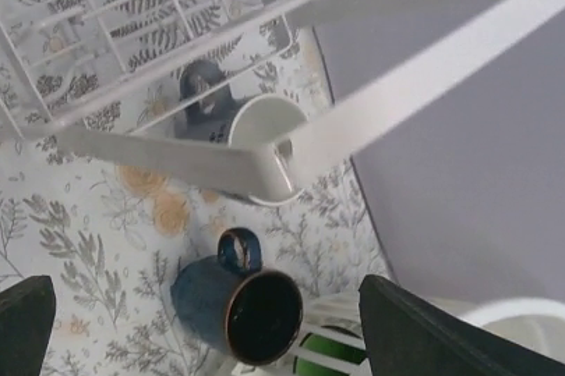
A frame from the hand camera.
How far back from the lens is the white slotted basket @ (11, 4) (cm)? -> About 32.5 cm from the camera.
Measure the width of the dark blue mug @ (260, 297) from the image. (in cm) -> Probably around 8.4 cm.
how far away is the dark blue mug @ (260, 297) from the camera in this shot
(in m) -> 0.381 m.
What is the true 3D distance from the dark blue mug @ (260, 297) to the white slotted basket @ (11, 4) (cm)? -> Estimated: 24.5 cm.
